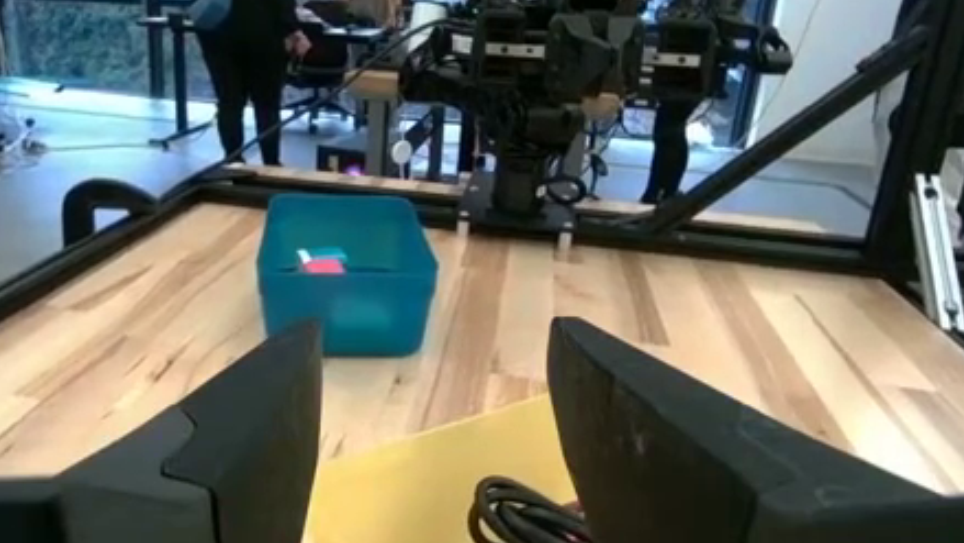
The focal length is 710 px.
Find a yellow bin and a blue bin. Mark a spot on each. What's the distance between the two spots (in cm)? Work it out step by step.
Yellow bin: at (389, 504), depth ≈ 30.3 cm
Blue bin: at (370, 304), depth ≈ 49.5 cm
Difference across the image ≈ 6.5 cm
Depth difference = 49.5 − 30.3 = 19.2 cm
Distance = √(difference across the image² + depth difference²) = √(6.5² + 19.2²) = 20.3 cm
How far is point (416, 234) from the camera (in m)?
0.590
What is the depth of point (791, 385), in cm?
49.2
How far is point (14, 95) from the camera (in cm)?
474.2
